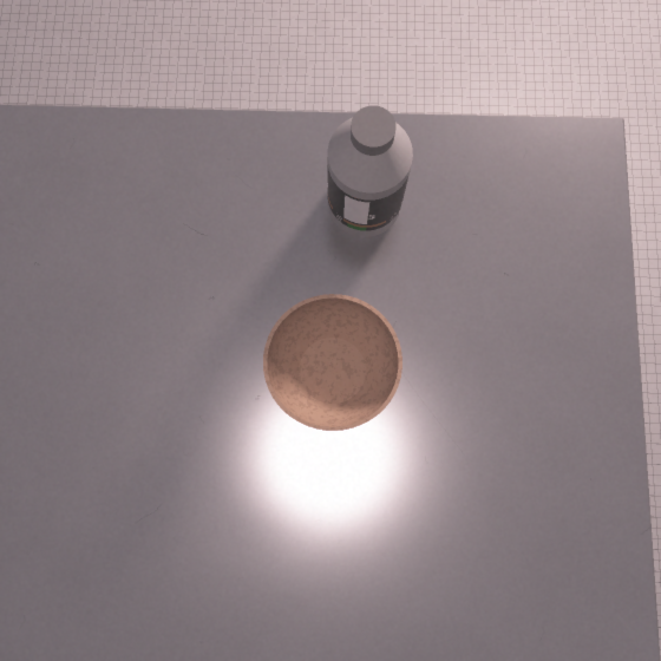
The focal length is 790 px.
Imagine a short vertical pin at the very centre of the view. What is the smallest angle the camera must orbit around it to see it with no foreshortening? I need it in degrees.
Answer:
about 77°
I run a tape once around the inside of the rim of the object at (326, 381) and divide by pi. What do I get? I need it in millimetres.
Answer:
about 96 millimeters
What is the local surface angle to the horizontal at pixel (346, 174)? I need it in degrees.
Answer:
about 57°
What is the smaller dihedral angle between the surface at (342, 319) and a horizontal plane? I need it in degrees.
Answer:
about 54°
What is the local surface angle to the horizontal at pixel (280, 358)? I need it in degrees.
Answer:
about 57°
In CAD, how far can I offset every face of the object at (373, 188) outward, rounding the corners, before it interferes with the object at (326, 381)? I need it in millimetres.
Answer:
about 62 millimeters
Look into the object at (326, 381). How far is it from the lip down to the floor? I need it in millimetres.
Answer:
about 38 millimeters
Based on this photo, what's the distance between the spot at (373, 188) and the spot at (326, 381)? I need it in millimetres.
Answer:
about 156 millimeters
